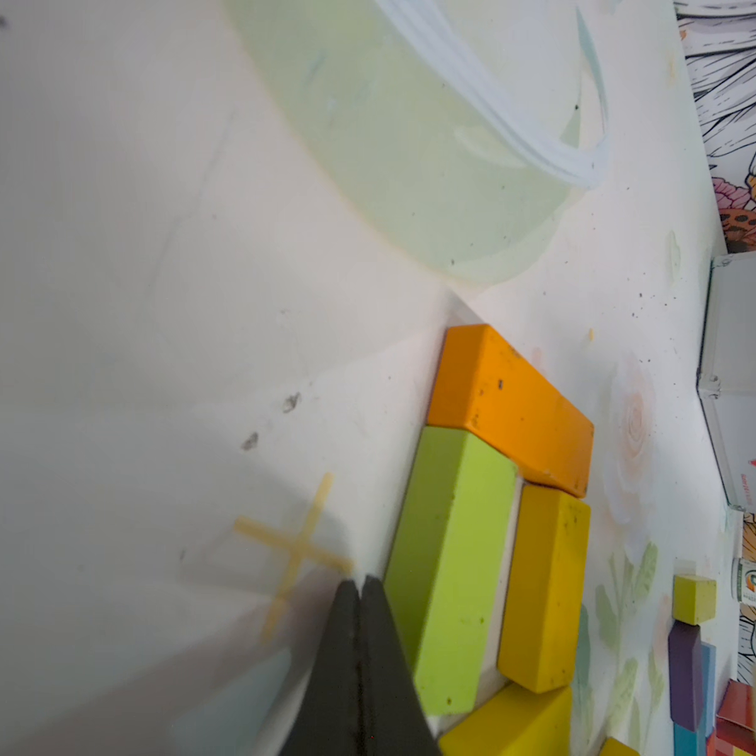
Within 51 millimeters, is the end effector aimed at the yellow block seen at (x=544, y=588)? no
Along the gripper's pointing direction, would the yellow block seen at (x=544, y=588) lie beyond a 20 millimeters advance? yes
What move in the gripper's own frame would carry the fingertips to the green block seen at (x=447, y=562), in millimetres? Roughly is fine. 20 millimeters right / 2 millimeters up / 9 millimeters forward
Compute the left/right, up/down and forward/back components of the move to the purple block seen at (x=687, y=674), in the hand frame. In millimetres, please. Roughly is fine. 228 millimeters right / 229 millimeters down / 112 millimeters forward
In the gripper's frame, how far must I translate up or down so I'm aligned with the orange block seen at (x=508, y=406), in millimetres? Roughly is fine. 23 millimeters up
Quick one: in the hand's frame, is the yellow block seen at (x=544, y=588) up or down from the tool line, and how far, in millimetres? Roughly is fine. 37 millimeters down
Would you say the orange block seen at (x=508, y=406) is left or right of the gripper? right
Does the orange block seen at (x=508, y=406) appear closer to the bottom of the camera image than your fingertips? no
